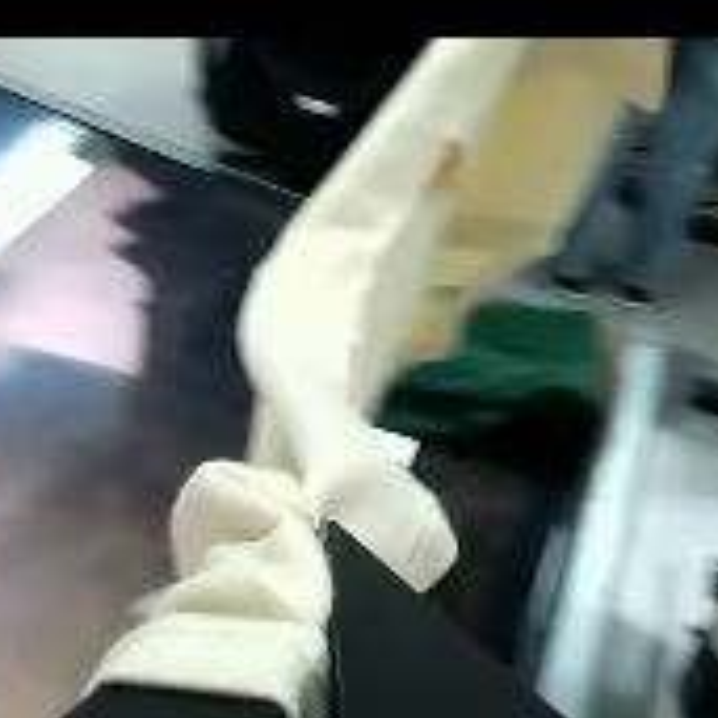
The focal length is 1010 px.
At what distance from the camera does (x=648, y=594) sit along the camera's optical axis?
92.0cm

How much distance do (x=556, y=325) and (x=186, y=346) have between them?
0.39 m

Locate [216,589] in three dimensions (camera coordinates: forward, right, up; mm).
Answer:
(142, -20, -33)

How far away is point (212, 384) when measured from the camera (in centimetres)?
101.2

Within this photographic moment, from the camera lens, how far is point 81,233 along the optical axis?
3.814ft

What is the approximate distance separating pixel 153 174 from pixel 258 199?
13.7cm

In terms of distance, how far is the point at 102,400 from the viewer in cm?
96.7

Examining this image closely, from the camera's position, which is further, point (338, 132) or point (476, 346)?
point (338, 132)

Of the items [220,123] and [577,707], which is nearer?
[577,707]

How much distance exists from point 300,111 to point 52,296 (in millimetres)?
860

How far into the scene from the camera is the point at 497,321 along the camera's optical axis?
108.7 centimetres

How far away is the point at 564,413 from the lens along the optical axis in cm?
103.5

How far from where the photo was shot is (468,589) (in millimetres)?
897

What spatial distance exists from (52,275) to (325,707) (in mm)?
1043

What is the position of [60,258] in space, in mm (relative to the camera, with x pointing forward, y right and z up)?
(1121, -333, 113)

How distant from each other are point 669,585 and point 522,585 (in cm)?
14.0

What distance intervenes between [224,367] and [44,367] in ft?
0.59

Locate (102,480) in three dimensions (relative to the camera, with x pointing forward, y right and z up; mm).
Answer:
(892, -230, -109)

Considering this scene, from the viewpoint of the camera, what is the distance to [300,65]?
1756 millimetres

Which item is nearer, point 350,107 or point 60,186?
point 60,186

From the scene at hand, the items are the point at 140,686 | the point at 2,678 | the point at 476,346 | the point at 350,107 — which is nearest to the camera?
the point at 140,686

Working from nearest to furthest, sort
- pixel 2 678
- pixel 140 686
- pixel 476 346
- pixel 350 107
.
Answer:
1. pixel 140 686
2. pixel 2 678
3. pixel 476 346
4. pixel 350 107

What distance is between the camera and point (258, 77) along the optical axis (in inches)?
71.24
